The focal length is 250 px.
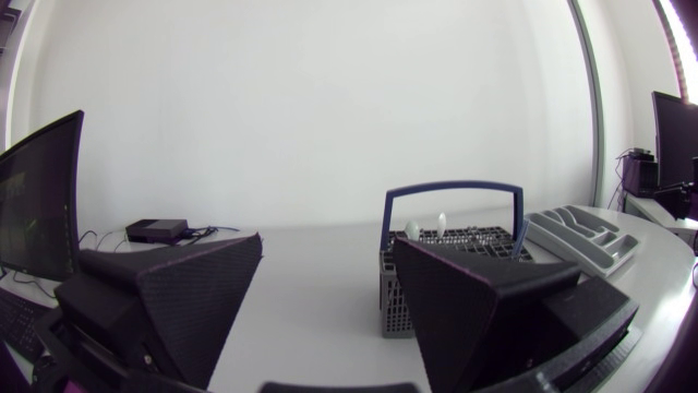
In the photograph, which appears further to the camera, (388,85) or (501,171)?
(501,171)

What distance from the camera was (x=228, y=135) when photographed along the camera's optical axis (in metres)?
0.77

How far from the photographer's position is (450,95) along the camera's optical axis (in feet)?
2.54

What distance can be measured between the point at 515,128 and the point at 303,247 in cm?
90.8

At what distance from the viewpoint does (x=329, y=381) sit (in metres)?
0.23

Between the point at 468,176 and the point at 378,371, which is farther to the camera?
the point at 468,176

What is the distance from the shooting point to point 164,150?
29.88 inches

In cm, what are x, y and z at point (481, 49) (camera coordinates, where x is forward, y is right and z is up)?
(75.1, 55.4, 49.8)

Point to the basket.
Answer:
[398, 310]

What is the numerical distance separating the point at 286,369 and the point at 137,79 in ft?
3.64

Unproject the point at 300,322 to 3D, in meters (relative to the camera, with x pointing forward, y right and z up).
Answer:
(0.349, -0.062, -0.234)

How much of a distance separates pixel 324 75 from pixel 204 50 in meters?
0.46

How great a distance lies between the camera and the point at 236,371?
0.23 m

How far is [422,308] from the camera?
0.07m

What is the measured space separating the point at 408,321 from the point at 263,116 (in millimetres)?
705

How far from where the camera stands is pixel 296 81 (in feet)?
2.46

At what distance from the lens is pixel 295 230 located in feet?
2.60

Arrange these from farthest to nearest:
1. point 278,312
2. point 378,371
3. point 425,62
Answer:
point 425,62, point 278,312, point 378,371
